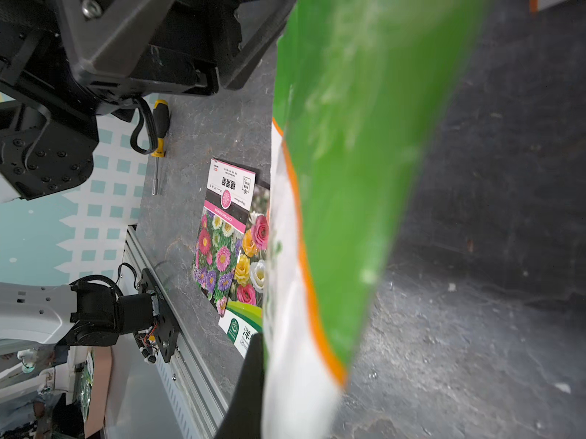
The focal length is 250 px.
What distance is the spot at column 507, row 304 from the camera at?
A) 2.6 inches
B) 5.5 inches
B
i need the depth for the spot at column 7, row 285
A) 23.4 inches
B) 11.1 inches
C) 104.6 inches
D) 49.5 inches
B
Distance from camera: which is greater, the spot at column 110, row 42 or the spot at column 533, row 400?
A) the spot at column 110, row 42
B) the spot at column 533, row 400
B
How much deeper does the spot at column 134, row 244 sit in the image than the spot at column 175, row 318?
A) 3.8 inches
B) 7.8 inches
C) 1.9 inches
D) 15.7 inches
B
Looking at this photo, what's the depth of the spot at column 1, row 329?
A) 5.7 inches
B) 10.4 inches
B
